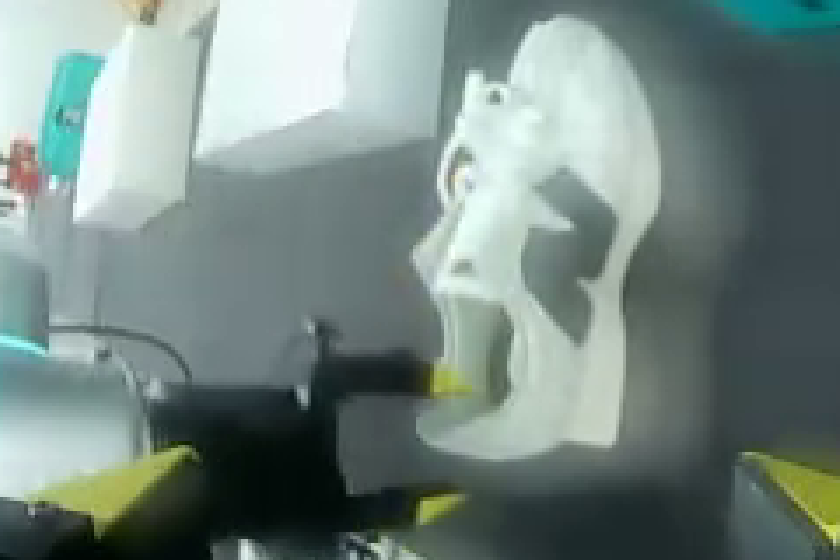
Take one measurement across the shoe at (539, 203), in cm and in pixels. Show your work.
Physical size ≈ 28.3 cm
Edges: (497, 457), (571, 18)
Size in pixels = sqrt((571 - 497)^2 + (457 - 18)^2) = 445 px
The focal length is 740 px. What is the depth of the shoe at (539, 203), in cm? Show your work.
Distance from the camera = focal length * physical size / size in pixels = 740 * 28.3 / 445 = 47.1 cm
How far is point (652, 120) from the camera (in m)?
0.467
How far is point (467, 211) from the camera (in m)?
0.419
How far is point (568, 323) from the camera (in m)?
0.423
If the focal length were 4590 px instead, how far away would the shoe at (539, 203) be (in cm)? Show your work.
Distance from the camera = focal length * physical size / size in pixels = 4590 * 28.3 / 445 = 291.9 cm
